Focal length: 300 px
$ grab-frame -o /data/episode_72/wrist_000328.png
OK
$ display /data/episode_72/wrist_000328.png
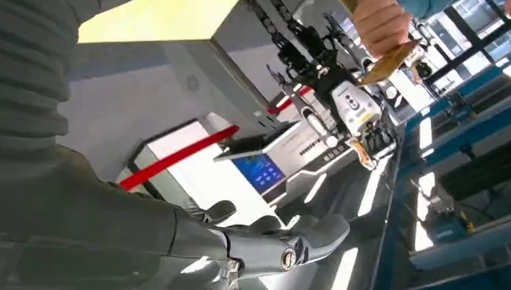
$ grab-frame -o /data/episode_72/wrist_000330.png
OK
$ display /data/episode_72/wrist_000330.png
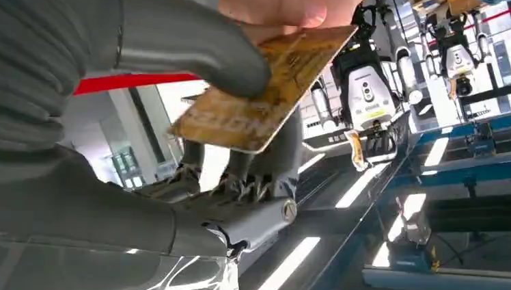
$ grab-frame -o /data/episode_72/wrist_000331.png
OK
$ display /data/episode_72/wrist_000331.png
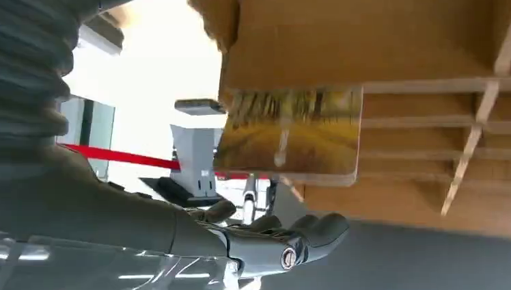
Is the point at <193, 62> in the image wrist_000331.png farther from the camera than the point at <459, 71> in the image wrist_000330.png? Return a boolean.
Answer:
False
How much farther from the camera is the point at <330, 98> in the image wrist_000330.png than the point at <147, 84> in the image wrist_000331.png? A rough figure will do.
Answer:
1.6 meters.
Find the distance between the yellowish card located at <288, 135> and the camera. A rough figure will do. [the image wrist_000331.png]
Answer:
0.1 meters.
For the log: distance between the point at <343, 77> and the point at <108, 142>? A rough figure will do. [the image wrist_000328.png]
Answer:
2.3 meters.
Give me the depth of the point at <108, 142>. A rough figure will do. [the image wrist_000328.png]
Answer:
2.9 meters.
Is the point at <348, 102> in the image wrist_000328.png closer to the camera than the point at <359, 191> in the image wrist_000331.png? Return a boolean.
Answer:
False
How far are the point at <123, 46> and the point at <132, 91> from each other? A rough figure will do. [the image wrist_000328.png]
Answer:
0.6 meters.
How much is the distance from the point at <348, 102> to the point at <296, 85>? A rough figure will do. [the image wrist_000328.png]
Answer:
0.5 meters.
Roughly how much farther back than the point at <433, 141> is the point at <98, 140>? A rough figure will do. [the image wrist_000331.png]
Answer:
3.3 meters.
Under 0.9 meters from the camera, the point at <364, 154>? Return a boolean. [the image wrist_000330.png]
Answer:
False
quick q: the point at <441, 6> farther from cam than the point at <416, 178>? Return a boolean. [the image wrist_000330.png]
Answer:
False
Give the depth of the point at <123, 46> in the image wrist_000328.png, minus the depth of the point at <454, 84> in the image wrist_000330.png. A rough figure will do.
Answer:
-1.6 meters.
